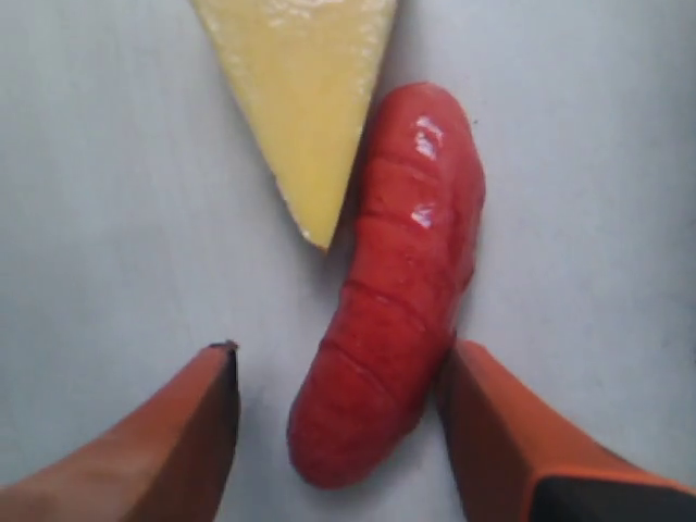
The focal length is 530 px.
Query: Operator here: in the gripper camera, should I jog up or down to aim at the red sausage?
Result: up
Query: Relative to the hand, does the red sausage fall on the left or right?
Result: right
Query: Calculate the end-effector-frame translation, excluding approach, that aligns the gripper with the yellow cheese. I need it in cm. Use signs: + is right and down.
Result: [-0.7, -6.3]
